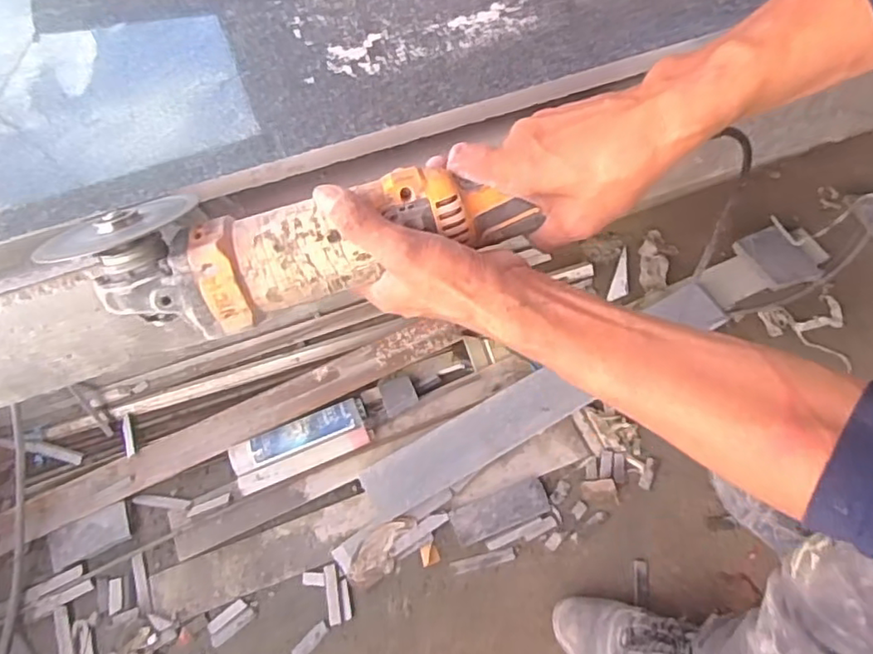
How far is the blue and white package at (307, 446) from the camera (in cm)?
111.2
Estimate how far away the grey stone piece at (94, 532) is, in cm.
106.7
